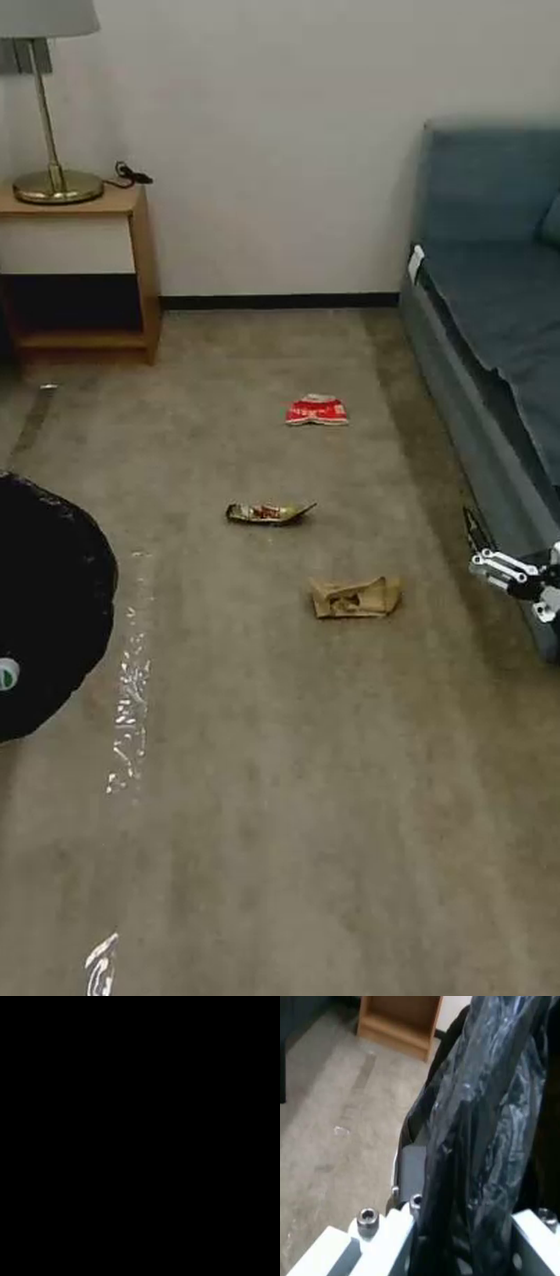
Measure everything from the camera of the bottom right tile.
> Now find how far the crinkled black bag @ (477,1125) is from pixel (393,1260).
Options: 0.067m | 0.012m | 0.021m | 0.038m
0.038m
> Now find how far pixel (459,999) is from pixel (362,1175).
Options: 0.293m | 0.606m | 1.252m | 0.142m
1.252m
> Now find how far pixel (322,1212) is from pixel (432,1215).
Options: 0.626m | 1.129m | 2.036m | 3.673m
0.626m
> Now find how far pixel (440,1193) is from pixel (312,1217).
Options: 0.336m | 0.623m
0.623m
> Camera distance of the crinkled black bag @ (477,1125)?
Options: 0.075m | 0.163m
0.075m
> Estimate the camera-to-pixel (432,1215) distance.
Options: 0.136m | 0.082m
0.082m
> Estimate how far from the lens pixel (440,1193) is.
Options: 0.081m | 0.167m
0.081m
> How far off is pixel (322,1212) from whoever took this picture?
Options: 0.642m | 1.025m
0.642m
